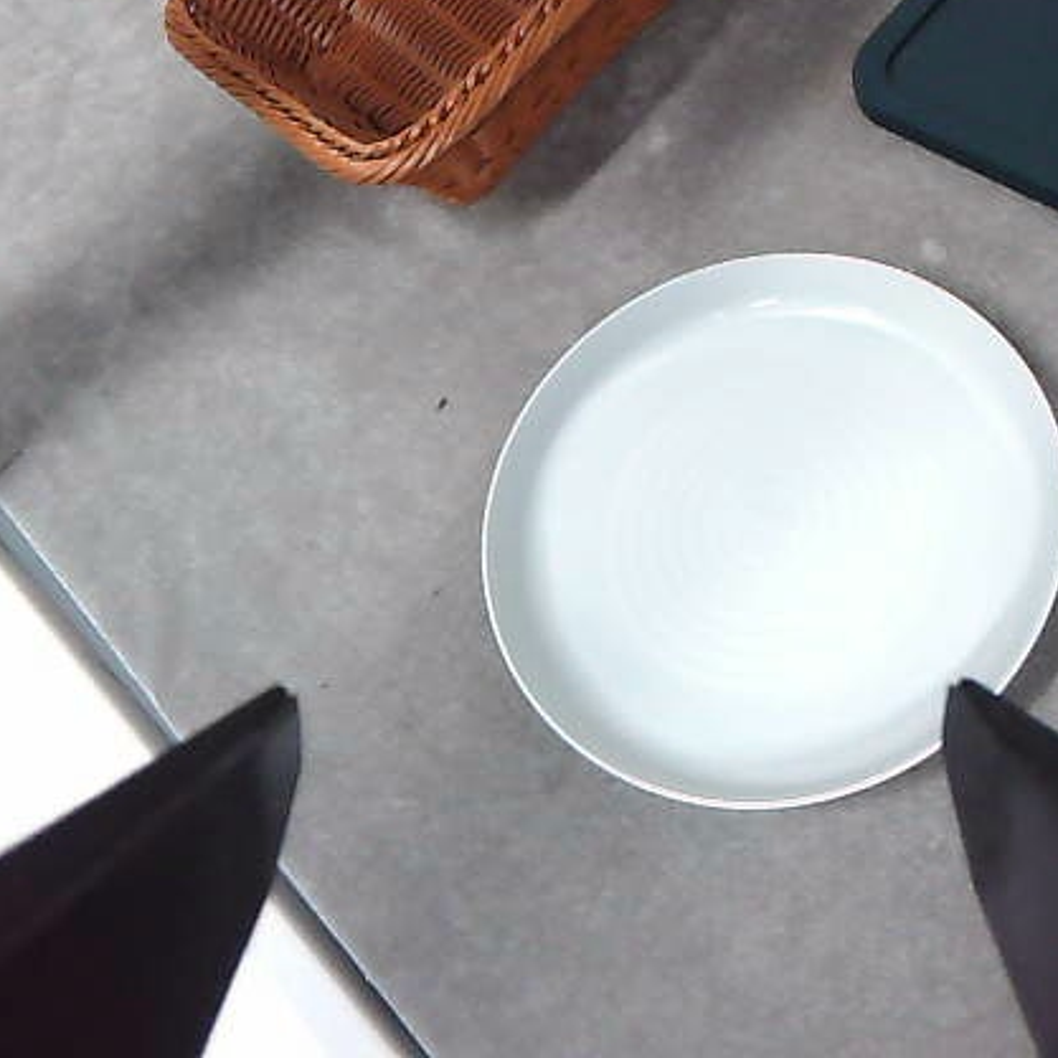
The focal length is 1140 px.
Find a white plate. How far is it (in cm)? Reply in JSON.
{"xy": [780, 498], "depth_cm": 37.1}
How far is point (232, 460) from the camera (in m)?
0.463
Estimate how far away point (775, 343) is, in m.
0.396
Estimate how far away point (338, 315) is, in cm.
47.8
